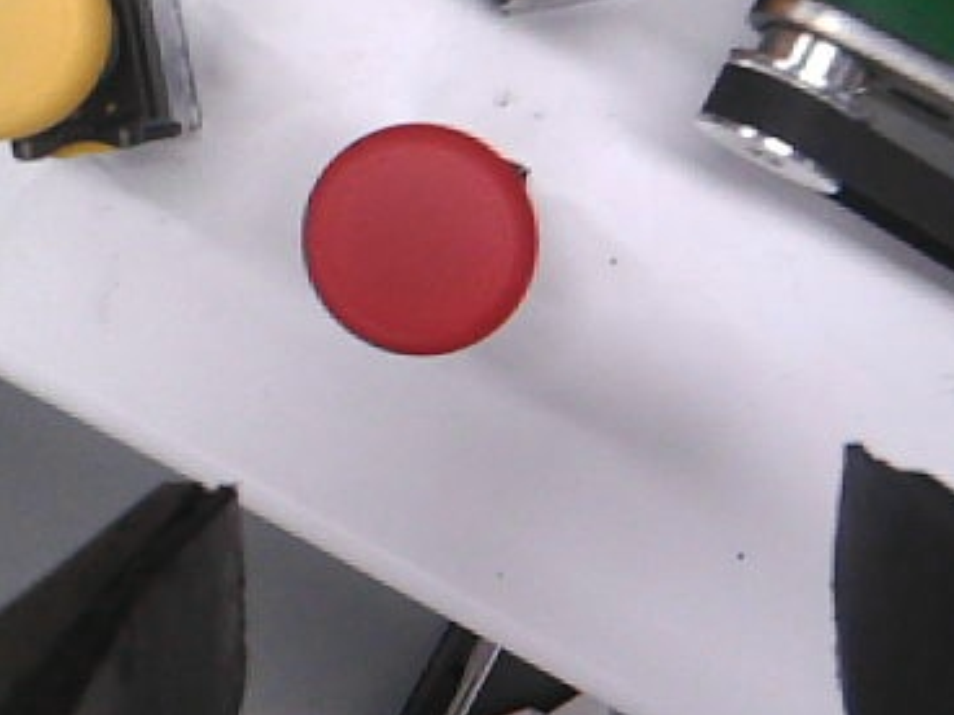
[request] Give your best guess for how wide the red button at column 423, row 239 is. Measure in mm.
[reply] 38 millimetres
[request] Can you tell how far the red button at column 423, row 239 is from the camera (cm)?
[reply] 20.6 centimetres
